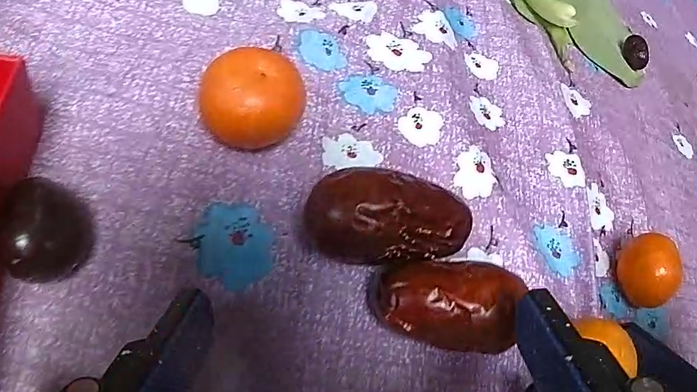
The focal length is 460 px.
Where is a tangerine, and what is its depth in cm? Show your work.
Position in the image: (252, 95)
Edge pixels: (198, 90), (305, 108)
Span in the image = sqrt((305 - 198)^2 + (108 - 90)^2) = 109 px
Real span ≈ 3.4 cm
Depth = focal length * real span / span in the image = 460 * 3.4 / 109 = 14.3 cm
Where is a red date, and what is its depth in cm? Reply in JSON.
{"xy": [446, 306], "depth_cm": 12.1}
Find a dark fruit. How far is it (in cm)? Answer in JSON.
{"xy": [637, 49], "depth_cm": 27.4}
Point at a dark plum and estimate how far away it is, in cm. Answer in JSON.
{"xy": [43, 229], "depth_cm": 9.7}
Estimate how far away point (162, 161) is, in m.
0.14
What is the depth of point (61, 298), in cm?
10.5
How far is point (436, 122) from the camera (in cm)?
17.9
